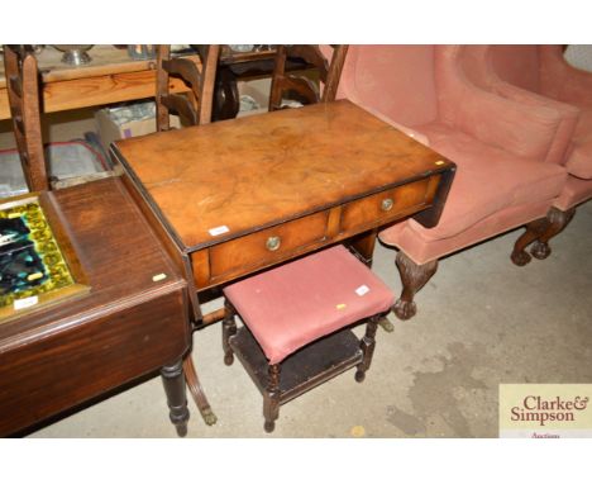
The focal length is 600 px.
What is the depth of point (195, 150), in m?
1.480
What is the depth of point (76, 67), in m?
1.835
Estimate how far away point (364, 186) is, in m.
1.400
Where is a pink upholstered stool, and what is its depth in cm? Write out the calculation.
Pixel: (304, 324)
Edge pixels: (227, 364), (375, 275)
Size in the image = sqrt((375 - 227)**2 + (364 - 275)**2) = 173 px
Actual size ~ 44.6 cm
Distance = focal length * actual size / size in the image = 600 * 44.6 / 173 = 154.7 cm
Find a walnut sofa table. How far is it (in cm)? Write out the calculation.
Pixel: (278, 189)
Edge pixels: (142, 204), (453, 166)
Size in the image = sqrt((453 - 142)**2 + (204 - 166)**2) = 313 px
Actual size ~ 74.2 cm
Distance = focal length * actual size / size in the image = 600 * 74.2 / 313 = 142.2 cm
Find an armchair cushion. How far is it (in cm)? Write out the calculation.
Pixel: (486, 181)
Edge pixels: (381, 235), (566, 176)
Size in the image = sqrt((566 - 381)**2 + (235 - 176)**2) = 194 px
Actual size ~ 60.7 cm
Distance = focal length * actual size / size in the image = 600 * 60.7 / 194 = 187.7 cm
